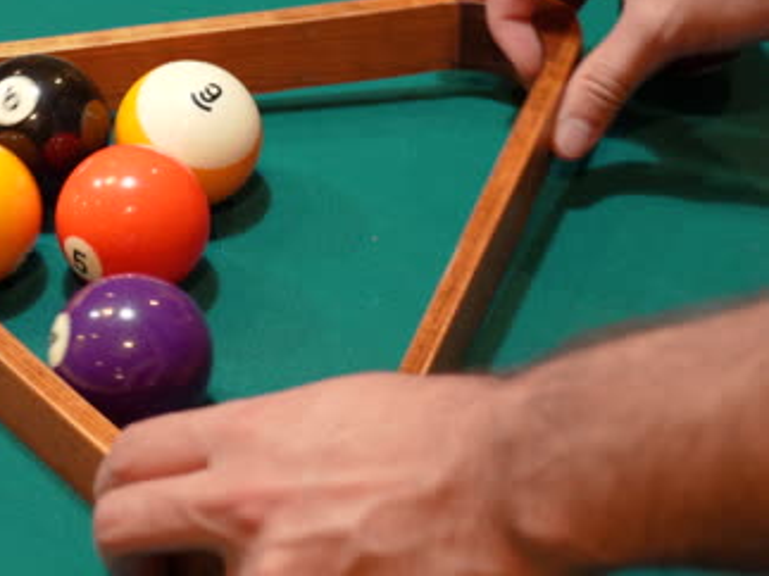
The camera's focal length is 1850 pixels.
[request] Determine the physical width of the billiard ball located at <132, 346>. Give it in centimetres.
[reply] About 6 cm
